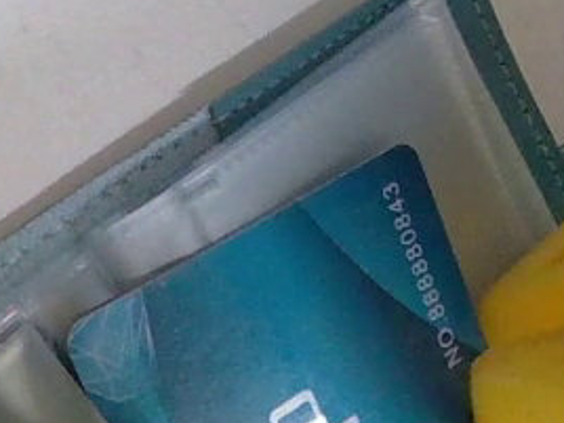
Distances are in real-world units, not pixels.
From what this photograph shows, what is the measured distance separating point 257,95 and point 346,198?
1.9 cm

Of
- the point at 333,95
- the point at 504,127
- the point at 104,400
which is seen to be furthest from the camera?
the point at 504,127

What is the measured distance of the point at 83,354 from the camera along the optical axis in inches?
3.58

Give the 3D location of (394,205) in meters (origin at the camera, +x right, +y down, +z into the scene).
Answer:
(0.014, -0.001, 0.113)

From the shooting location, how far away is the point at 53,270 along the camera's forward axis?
9.5cm

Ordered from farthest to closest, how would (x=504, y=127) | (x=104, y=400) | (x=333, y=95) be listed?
(x=504, y=127) > (x=333, y=95) > (x=104, y=400)

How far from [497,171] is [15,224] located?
0.08 meters

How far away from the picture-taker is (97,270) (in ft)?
0.32

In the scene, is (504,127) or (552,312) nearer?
(552,312)

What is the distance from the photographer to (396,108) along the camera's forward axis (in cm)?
12.7

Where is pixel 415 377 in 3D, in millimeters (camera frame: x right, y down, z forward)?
(17, 22, 114)

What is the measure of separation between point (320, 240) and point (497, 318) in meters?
0.03

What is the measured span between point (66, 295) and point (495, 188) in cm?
7.6

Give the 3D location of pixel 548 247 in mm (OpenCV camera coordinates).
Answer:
(39, 5, 130)

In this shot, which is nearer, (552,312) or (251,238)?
(251,238)

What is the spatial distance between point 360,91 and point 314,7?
0.048ft

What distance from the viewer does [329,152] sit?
117mm

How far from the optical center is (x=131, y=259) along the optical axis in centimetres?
9.8

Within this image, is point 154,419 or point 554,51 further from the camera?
point 554,51

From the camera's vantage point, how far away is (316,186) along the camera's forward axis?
112mm

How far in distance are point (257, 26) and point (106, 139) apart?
1.18 inches

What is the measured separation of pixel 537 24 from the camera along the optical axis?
0.523 ft

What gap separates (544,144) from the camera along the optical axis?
147mm
